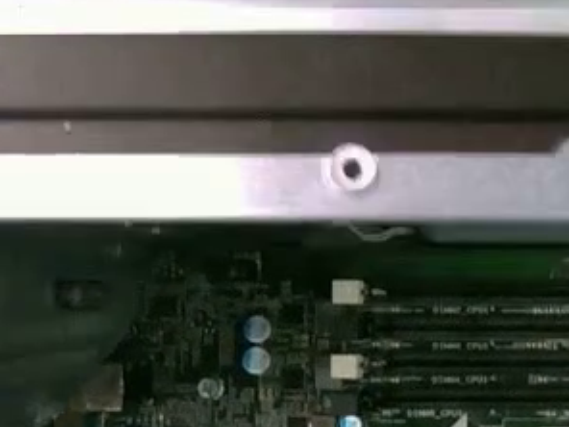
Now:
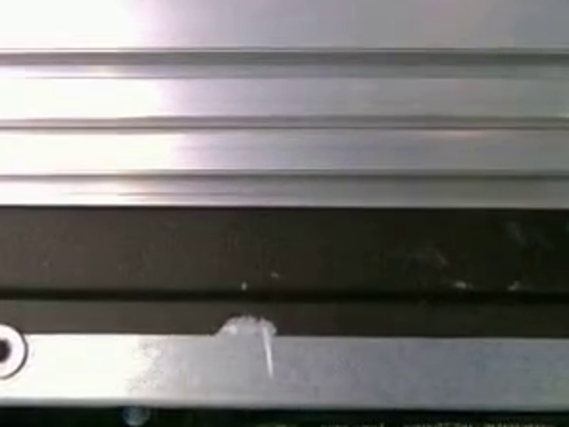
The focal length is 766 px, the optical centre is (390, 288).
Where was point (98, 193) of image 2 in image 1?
hidden
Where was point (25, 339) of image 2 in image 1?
[375, 157]
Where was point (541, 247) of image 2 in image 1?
out of view
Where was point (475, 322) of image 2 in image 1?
out of view
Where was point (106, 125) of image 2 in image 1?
hidden
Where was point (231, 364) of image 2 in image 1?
out of view
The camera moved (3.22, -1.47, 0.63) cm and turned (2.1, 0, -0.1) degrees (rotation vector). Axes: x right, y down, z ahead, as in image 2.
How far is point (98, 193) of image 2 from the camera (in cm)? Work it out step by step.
In image 1: hidden, so can't triangulate
Estimated depth: about 24.6 cm
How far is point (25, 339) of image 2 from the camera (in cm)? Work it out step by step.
In image 1: (375, 157)
Lens distortion: small
Corrected for the turn = (375, 157) rotated by (-2.1, 0, 0.1) degrees = (375, 186)
Shift in x = 375 - 25 = 350 px
Pixels from centre = 375 - 390 = -15 px
Depth = (focal length * move right - pixels from centre * move ahead) / shift = (766 * 3.22 - (-15) * 0.63) / 350 = (2466.52 - (-9.45)) / 350 = 2475.97 / 350 = 7.1 cm
